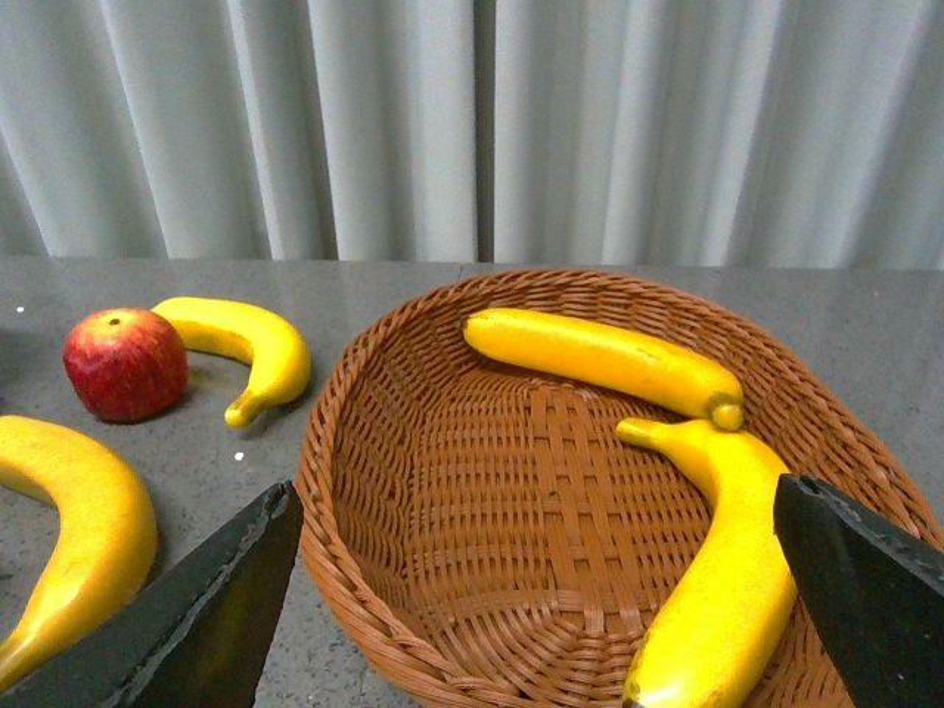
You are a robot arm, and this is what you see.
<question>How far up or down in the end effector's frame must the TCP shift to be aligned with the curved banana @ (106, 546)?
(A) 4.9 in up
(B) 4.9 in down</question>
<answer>(B) 4.9 in down</answer>
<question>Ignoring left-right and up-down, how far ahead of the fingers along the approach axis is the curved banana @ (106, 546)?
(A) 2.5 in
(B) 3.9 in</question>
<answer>(B) 3.9 in</answer>
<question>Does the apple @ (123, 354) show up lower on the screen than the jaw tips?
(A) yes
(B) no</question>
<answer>(B) no</answer>
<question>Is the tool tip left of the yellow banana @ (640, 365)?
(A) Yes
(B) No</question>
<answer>(A) Yes</answer>
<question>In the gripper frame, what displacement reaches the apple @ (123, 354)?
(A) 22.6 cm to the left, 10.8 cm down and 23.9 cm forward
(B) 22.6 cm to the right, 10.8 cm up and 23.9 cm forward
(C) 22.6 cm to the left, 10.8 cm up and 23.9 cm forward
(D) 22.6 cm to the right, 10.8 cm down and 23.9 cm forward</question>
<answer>(A) 22.6 cm to the left, 10.8 cm down and 23.9 cm forward</answer>
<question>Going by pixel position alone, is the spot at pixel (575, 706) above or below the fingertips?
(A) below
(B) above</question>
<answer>(A) below</answer>
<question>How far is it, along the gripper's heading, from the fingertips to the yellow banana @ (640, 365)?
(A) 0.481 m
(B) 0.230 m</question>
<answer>(B) 0.230 m</answer>
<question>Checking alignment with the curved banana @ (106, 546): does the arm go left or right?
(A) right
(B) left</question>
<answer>(B) left</answer>
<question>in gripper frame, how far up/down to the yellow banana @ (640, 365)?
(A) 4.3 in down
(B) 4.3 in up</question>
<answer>(A) 4.3 in down</answer>
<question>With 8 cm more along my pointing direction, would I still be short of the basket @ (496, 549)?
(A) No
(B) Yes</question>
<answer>(B) Yes</answer>
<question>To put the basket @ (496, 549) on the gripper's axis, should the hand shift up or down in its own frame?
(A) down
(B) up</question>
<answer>(A) down</answer>
